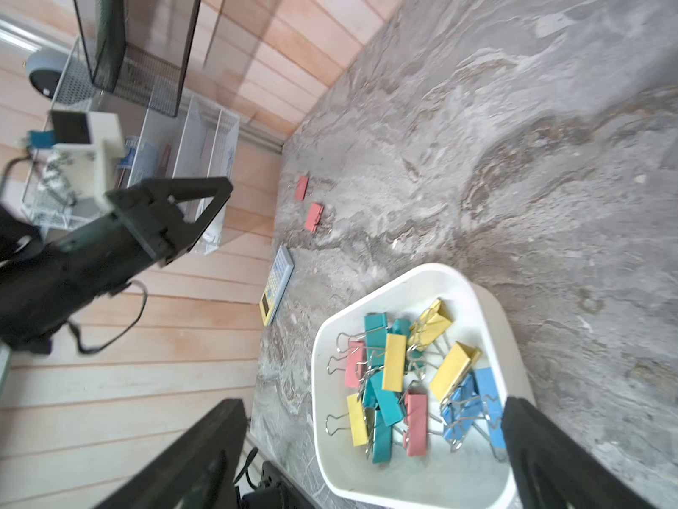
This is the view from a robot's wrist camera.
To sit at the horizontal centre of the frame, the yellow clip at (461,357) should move left.
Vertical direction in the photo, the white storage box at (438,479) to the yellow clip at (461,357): up.
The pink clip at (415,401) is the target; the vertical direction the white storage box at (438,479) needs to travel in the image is up.
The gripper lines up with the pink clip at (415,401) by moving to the right.
